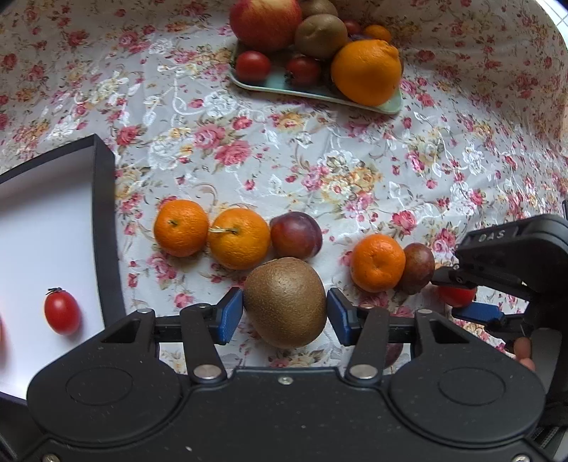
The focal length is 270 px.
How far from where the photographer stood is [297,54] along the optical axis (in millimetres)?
240

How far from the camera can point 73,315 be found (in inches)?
5.69

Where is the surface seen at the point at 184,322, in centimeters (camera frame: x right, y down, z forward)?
(-3.7, 3.3, 8.7)

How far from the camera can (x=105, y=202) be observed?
16.2cm

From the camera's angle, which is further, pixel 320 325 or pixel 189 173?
pixel 189 173

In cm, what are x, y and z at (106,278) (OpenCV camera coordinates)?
(-12.1, 3.1, 14.7)

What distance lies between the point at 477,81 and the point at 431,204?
0.834 feet

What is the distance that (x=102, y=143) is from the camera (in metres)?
0.16

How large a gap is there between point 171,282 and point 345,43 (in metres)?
0.26

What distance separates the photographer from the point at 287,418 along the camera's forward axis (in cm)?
4.6

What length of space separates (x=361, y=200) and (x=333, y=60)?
0.14m

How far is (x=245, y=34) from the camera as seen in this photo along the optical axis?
199mm

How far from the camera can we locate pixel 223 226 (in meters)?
0.17

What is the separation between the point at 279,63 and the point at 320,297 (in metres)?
0.23

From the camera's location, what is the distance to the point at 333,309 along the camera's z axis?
0.404ft

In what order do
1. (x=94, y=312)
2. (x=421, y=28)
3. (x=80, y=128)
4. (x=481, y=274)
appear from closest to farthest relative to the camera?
(x=481, y=274)
(x=94, y=312)
(x=80, y=128)
(x=421, y=28)

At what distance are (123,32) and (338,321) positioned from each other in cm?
38.7

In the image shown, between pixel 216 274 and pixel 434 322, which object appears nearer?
pixel 434 322

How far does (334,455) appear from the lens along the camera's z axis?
1.40 inches

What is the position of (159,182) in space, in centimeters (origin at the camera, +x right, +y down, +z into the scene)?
(-10.3, -3.9, 19.5)

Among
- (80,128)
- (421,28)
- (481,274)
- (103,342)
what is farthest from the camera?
(421,28)

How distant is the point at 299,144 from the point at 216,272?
125mm

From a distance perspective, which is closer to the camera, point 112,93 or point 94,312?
point 94,312
